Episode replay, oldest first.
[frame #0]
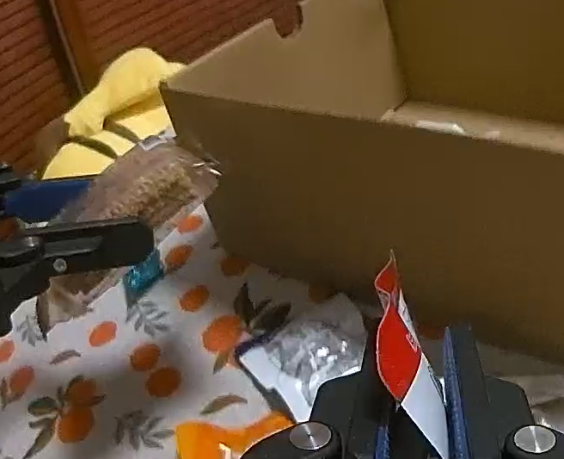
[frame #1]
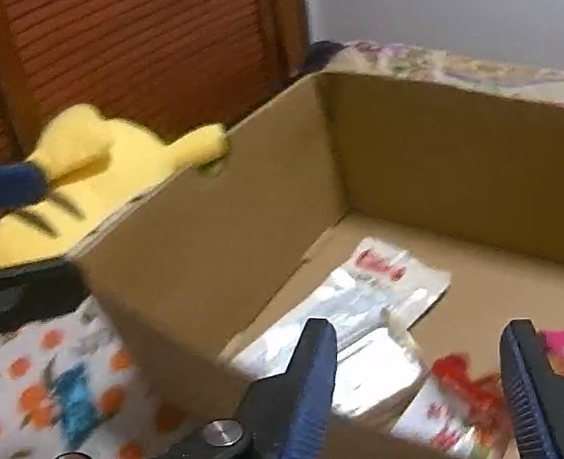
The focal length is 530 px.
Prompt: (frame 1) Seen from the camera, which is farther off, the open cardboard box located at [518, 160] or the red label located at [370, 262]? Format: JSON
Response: {"result": "red label"}

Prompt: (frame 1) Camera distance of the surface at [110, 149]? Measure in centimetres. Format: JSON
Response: {"result_cm": 73.9}

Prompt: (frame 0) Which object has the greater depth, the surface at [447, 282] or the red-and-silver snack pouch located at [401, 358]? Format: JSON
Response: {"result": "surface at [447, 282]"}

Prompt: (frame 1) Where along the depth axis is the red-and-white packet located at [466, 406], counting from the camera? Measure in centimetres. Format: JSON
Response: {"result_cm": 25.9}

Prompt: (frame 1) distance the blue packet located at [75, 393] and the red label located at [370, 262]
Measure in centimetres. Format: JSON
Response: {"result_cm": 23.8}

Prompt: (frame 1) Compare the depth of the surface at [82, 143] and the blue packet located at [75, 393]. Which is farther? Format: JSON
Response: {"result": "surface at [82, 143]"}

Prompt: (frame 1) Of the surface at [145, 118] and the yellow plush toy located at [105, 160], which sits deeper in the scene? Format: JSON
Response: {"result": "surface at [145, 118]"}

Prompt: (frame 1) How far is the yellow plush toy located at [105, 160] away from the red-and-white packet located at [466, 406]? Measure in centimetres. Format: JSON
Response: {"result_cm": 62.0}

